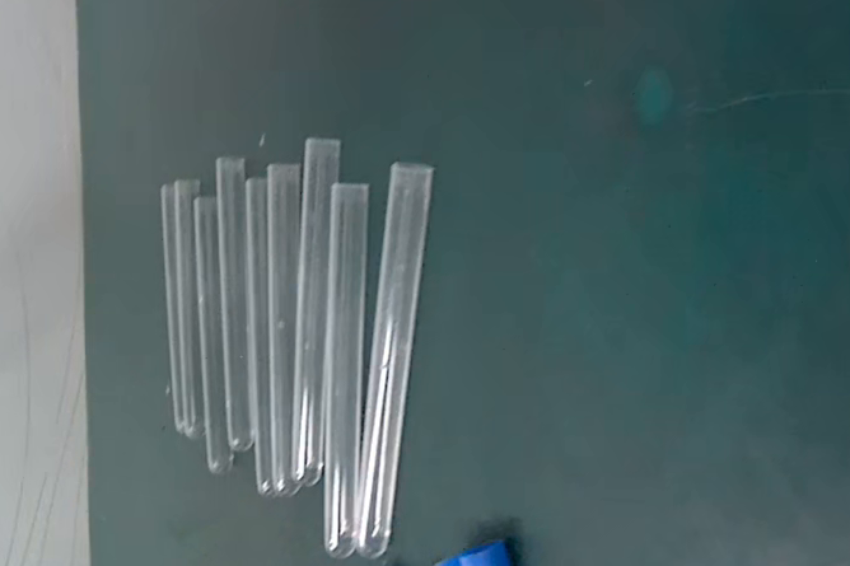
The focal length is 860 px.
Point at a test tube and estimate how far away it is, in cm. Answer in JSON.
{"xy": [414, 177], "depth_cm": 33.7}
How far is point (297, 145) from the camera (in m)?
0.434
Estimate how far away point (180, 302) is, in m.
0.580
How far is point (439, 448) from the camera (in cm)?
32.3
